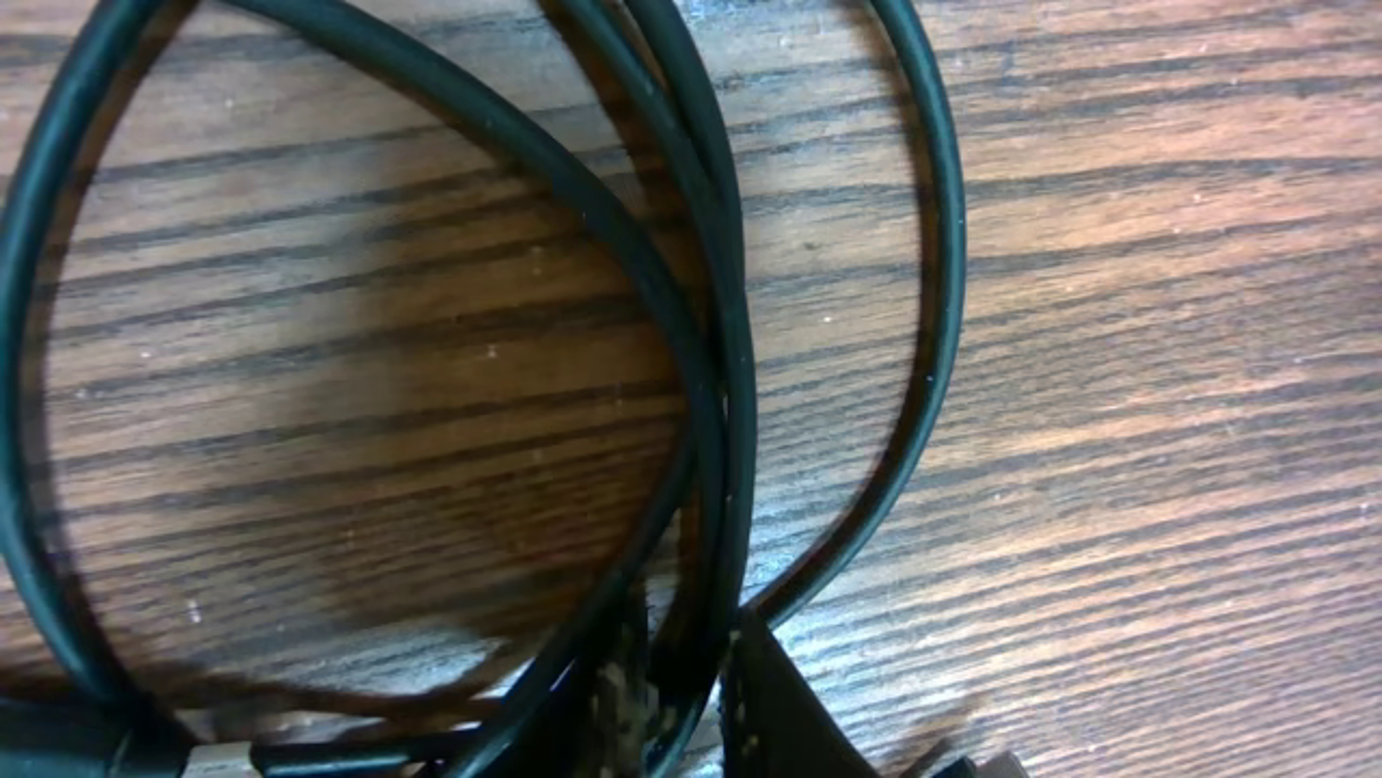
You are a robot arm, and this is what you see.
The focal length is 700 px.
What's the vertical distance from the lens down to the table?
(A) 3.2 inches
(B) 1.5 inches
(A)
